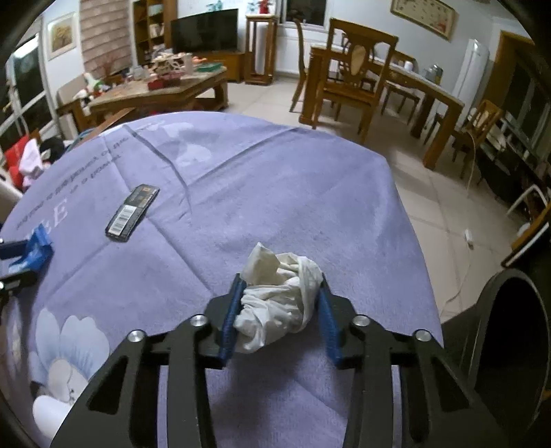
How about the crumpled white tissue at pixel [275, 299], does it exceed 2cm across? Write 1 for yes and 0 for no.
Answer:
1
